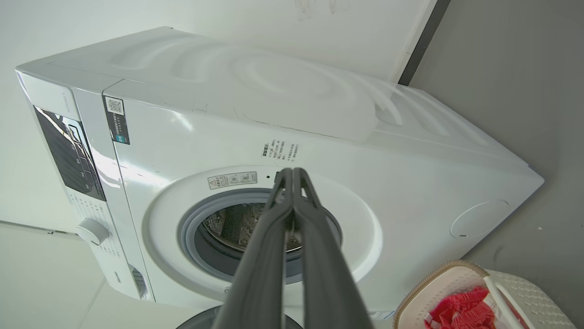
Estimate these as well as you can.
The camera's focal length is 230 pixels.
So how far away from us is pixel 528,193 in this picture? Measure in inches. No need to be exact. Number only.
15
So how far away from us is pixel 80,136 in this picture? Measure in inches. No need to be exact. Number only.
12
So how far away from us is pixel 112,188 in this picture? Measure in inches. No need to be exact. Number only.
14
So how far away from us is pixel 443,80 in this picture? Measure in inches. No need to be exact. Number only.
28
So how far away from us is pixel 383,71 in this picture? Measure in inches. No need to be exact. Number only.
33
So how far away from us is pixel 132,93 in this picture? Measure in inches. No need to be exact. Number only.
11
